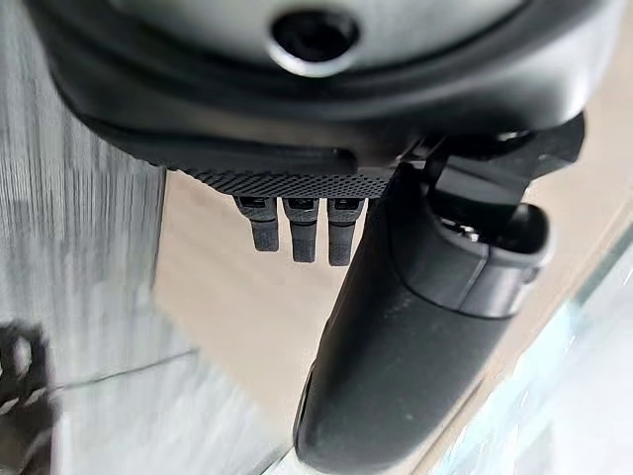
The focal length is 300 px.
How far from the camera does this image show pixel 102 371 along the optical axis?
0.839 m

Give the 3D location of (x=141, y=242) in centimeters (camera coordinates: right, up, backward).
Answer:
(-46.9, 1.7, -74.7)

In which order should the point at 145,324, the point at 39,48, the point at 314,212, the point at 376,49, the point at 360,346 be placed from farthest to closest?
the point at 145,324 > the point at 39,48 > the point at 314,212 > the point at 360,346 > the point at 376,49

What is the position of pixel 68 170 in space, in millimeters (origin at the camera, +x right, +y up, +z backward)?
(-480, 144, -549)

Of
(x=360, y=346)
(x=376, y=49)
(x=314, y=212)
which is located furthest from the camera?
(x=314, y=212)

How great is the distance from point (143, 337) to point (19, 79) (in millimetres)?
704

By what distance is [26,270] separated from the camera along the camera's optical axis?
0.568 metres

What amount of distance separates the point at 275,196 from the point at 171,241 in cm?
68.5

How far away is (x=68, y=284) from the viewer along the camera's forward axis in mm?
647

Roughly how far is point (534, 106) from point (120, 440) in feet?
4.663

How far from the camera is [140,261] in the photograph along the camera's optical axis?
0.771 metres

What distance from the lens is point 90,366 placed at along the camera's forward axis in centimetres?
79.9

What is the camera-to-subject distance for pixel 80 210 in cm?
59.7

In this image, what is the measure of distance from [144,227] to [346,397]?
80.5cm

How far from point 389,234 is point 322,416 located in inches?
2.11

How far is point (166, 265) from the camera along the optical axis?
0.725m

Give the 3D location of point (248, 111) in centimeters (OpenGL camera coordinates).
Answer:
(-1.3, 2.2, -4.9)

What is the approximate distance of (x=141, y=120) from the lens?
0.053 meters

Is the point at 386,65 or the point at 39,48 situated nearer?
the point at 386,65

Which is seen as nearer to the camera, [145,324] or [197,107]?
[197,107]

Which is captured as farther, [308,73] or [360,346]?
[360,346]

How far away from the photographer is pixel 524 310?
340 mm

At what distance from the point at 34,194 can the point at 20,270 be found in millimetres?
155
